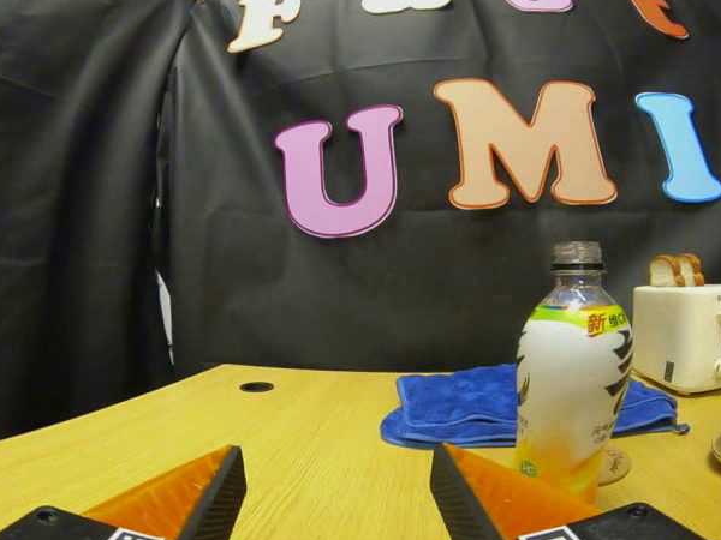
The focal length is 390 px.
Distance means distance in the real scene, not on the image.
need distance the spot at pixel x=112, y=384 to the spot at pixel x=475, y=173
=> 34.2 inches.
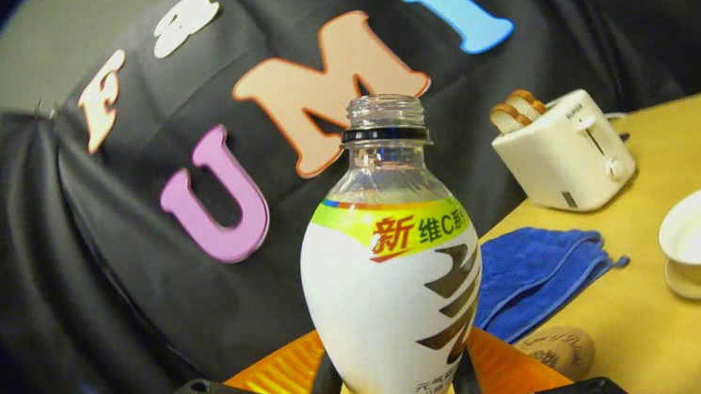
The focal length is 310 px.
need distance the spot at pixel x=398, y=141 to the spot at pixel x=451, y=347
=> 3.1 inches.
